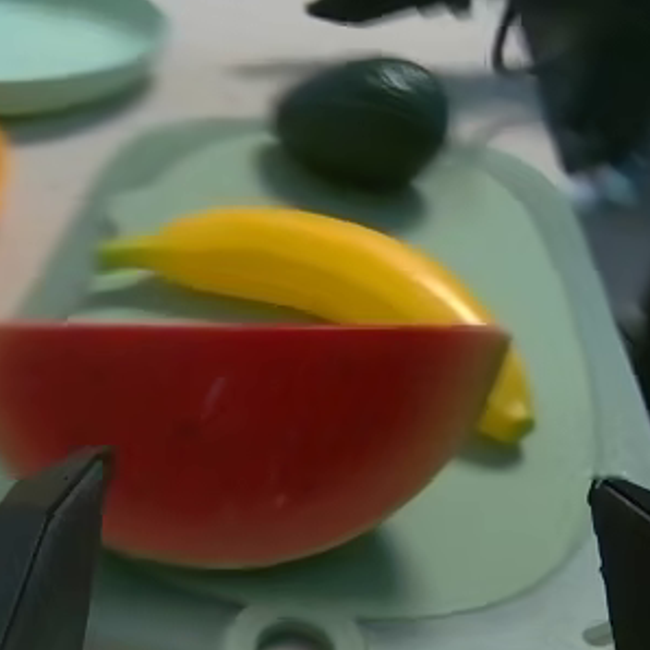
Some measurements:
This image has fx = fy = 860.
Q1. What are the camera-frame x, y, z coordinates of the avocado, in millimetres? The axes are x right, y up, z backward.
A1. (40, 143, -375)

